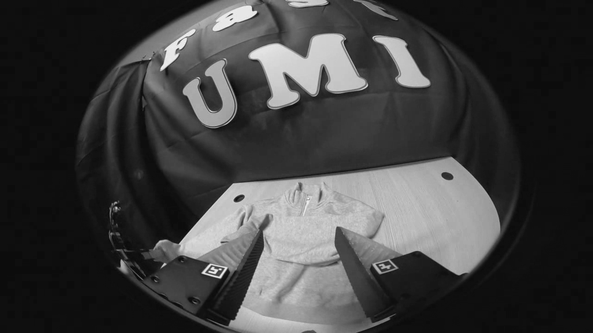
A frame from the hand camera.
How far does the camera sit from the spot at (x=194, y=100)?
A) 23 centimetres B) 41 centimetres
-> B
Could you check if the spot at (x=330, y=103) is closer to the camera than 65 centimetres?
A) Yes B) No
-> A
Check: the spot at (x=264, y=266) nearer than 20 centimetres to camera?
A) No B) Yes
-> A
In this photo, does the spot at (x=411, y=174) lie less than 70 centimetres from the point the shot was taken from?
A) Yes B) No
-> A
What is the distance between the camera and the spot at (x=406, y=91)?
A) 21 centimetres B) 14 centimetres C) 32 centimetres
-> C
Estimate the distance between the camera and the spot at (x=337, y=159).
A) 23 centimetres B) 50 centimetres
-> B
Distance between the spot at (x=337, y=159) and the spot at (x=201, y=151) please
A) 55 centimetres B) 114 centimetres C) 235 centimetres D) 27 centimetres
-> A
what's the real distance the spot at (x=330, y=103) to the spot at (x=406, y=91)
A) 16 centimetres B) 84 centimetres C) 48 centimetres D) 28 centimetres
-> D
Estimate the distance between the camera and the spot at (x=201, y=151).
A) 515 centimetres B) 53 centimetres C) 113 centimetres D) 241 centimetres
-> B
